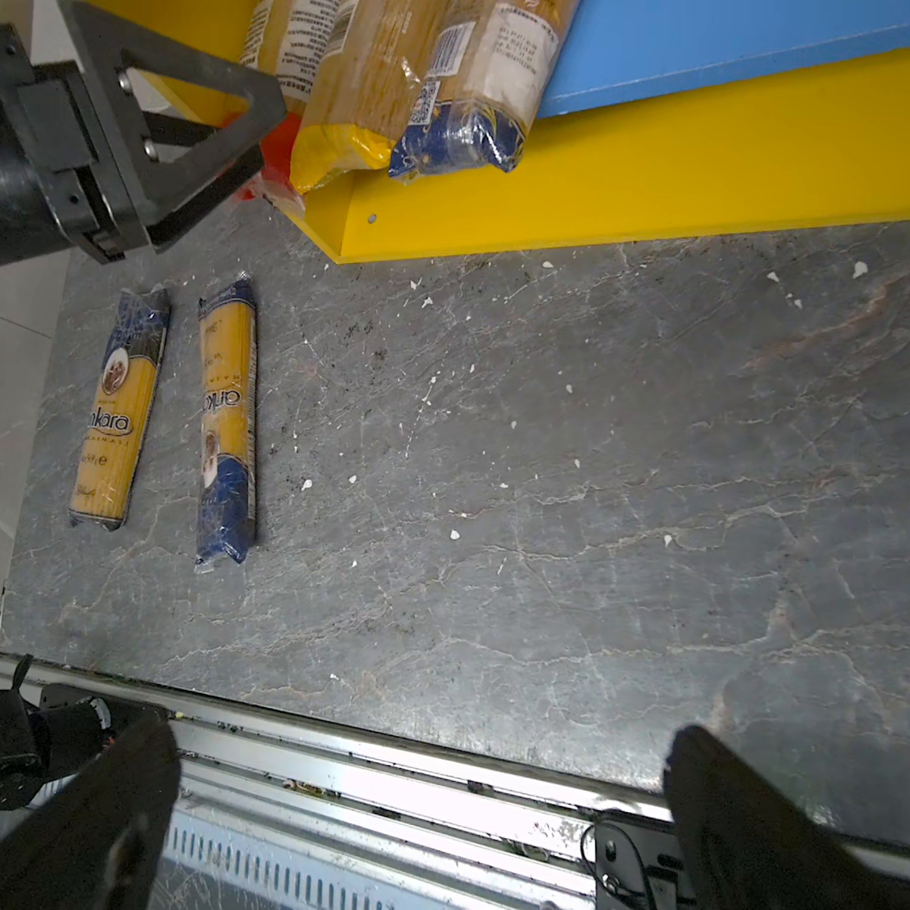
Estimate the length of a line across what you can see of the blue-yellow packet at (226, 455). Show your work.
Real span ≈ 26.7 cm
Edge pixels: (225, 555), (228, 286)
Apparent span = sqrt((228 - 225)^2 + (555 - 286)^2) = 269 px
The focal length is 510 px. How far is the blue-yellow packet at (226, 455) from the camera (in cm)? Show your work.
Distance from the camera = focal length * real span / apparent span = 510 * 26.7 / 269 = 50.6 cm
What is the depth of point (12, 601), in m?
0.661
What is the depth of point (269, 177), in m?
0.352
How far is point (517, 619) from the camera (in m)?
0.385
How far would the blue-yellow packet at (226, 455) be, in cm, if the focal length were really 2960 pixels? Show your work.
Distance from the camera = focal length * real span / apparent span = 2960 * 26.7 / 269 = 293.8 cm
